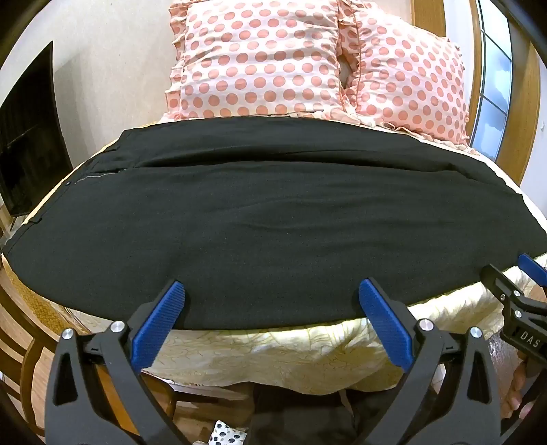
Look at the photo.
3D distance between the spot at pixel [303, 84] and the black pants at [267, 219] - 41.4 cm
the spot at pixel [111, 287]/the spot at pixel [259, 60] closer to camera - The spot at pixel [111, 287]
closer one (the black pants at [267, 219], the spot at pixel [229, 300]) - The spot at pixel [229, 300]
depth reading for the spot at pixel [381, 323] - 7.5 cm
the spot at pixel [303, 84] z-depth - 40.0 cm
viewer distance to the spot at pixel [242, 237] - 12.9 cm
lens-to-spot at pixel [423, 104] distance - 36.6 cm
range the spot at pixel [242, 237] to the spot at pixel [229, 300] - 4.2 cm
